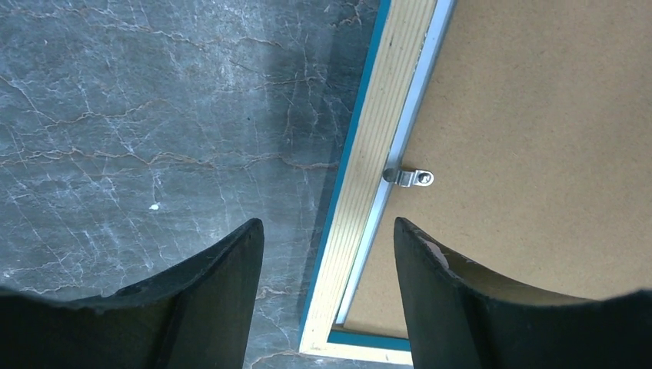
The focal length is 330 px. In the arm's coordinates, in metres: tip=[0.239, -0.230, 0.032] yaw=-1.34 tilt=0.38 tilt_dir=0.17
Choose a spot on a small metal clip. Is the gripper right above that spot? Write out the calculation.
Small metal clip: pixel (410, 177)
Spot straight below the gripper: (326, 207)
Error right in the image ~ 0.038 m
Error up in the image ~ 0.018 m
Image right, in the arm's axes = (cos(yaw), sin(yaw)) = (cos(-1.34), sin(-1.34)) = (0.229, -0.973)
Image up, in the arm's axes = (-sin(yaw), cos(yaw)) = (0.973, 0.229)
Move = error right * image right + error up * image up = 0.038 * (0.229, -0.973) + 0.018 * (0.973, 0.229) = (0.026, -0.033) m
Goal = tip + move = (0.239, -0.230) + (0.026, -0.033) = (0.265, -0.263) m
Distance to move = sqrt(0.026**2 + (-0.033)**2) = 0.042 m
Lined up (within 0.02 m)? 0.042 >= 0.02, so no
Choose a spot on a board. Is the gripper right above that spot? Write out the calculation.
Board: pixel (538, 115)
Spot straight below the gripper: (326, 207)
Error right in the image ~ 0.091 m
Error up in the image ~ 0.046 m
Image right, in the arm's axes = (cos(yaw), sin(yaw)) = (cos(-1.34), sin(-1.34)) = (0.229, -0.973)
Image up, in the arm's axes = (-sin(yaw), cos(yaw)) = (0.973, 0.229)
Move = error right * image right + error up * image up = 0.091 * (0.229, -0.973) + 0.046 * (0.973, 0.229) = (0.066, -0.078) m
Goal = tip + move = (0.239, -0.230) + (0.066, -0.078) = (0.305, -0.308) m
Distance to move = sqrt(0.066**2 + (-0.078)**2) = 0.102 m
Lined up (within 0.02 m)? 0.102 >= 0.02, so no
